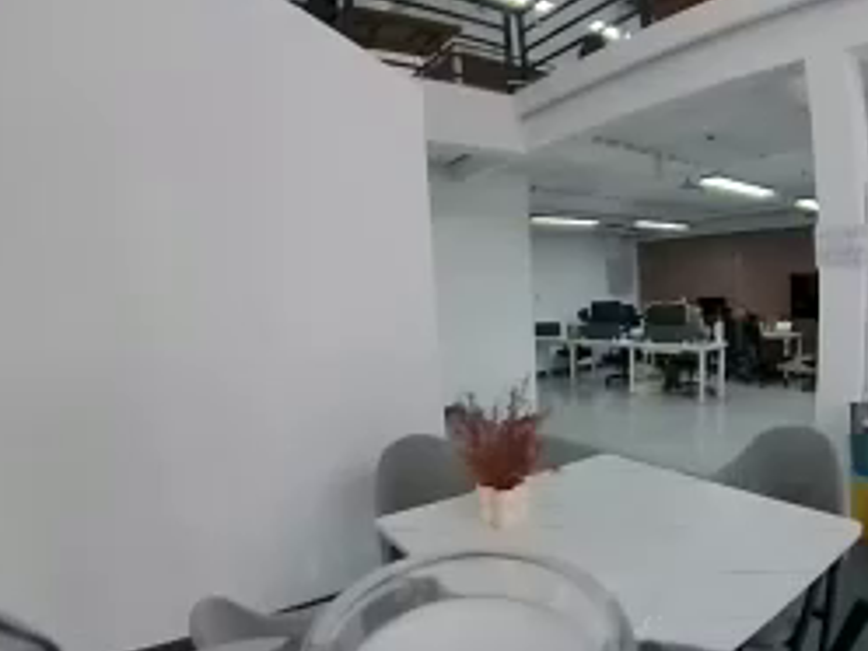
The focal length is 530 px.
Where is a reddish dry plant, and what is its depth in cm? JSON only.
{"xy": [502, 439], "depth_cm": 97.0}
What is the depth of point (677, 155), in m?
4.691
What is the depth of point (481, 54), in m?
4.047
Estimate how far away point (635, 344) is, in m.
5.789
